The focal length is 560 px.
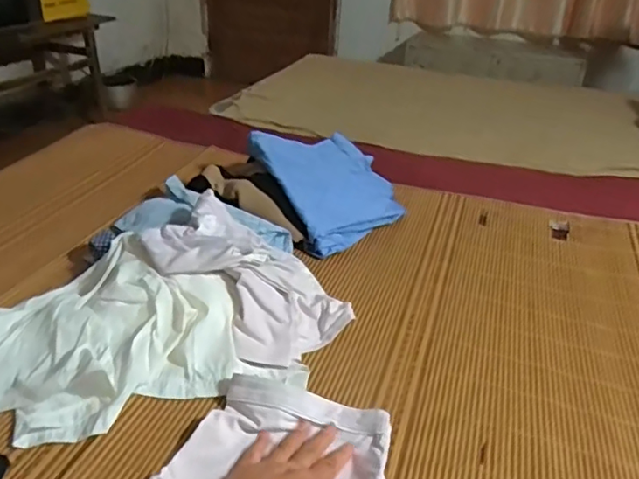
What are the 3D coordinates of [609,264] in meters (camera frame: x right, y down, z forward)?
(0.503, 0.043, 0.977)

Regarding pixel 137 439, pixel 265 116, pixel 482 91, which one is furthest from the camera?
pixel 482 91

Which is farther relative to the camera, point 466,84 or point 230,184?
point 466,84

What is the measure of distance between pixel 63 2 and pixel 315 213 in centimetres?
183.0

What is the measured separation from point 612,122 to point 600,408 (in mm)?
1352

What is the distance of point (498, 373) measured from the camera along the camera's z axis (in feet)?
2.349

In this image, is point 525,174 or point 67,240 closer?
point 67,240

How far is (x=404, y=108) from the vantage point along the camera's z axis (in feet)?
5.639

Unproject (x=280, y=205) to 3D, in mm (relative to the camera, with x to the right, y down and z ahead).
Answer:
(-68, -58, 974)

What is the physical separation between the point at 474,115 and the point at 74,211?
3.872ft

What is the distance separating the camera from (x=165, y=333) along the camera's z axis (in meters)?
0.664

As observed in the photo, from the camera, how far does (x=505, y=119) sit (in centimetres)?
170.3

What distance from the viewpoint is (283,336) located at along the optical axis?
706mm

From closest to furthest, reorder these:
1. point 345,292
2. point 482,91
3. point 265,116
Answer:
point 345,292 < point 265,116 < point 482,91

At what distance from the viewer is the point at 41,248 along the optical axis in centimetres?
93.8

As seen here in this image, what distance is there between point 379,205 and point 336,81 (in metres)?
0.870

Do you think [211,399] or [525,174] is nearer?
[211,399]

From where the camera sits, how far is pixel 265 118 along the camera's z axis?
1586 mm

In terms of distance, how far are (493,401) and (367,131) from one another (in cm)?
106.6

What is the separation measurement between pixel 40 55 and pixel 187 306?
210.3 cm

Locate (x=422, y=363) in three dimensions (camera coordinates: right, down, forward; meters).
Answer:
(0.132, 0.158, 0.719)

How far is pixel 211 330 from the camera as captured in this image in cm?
67.2

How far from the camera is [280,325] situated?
711 millimetres
